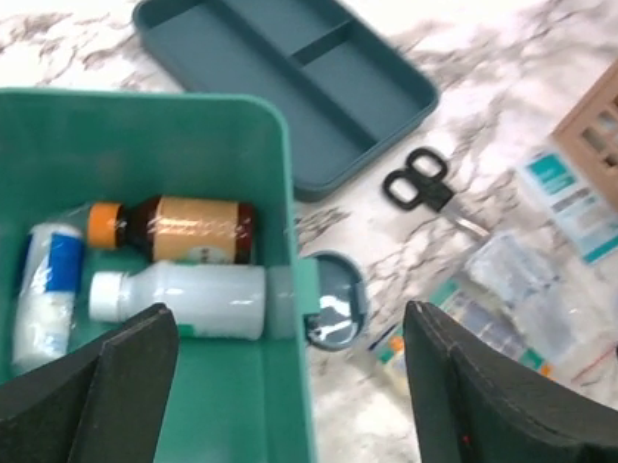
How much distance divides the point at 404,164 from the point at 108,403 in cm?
37.9

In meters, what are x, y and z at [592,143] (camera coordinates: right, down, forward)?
(0.230, -0.071, 0.466)

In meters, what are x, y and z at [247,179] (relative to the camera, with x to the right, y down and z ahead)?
(-0.038, -0.032, 0.356)

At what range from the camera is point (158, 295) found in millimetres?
326

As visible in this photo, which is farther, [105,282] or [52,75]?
[52,75]

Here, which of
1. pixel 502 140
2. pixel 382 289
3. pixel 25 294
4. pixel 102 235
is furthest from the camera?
pixel 502 140

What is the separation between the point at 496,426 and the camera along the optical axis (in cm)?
7.8

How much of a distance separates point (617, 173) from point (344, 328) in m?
0.308

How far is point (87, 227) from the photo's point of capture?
0.358 m

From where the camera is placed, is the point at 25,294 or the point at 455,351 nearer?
the point at 455,351

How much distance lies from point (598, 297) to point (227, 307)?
280 mm

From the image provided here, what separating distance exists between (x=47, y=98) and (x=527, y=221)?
1.134ft

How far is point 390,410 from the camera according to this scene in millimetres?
363

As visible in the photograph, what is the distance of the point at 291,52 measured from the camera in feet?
1.600

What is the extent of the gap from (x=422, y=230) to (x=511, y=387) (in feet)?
1.137

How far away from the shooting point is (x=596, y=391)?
392 mm

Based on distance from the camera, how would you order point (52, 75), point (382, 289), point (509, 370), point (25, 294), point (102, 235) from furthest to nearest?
point (52, 75)
point (382, 289)
point (102, 235)
point (25, 294)
point (509, 370)

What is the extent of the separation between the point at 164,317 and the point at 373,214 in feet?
1.000

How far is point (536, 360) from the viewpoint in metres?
0.370

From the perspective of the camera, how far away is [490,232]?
43.7 cm

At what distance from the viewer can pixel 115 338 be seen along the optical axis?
0.113 metres

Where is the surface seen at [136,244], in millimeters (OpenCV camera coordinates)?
(-105, 8, 352)
